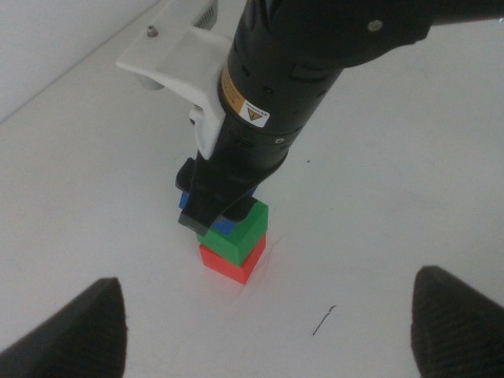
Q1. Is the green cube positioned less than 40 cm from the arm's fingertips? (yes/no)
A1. yes

